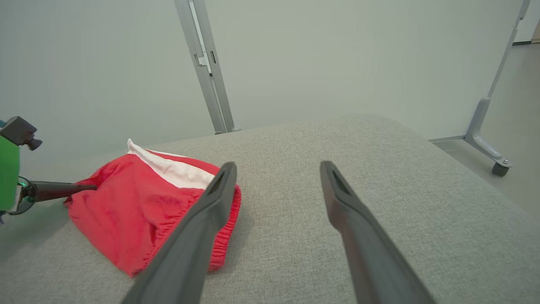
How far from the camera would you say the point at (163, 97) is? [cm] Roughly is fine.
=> About 69 cm.
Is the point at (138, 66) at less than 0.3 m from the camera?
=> No.
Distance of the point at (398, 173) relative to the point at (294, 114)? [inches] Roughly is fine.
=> About 20 in.
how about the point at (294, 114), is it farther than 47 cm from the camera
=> Yes.
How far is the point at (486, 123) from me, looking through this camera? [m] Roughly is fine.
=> About 0.77 m.
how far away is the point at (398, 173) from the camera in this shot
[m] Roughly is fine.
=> About 0.29 m.
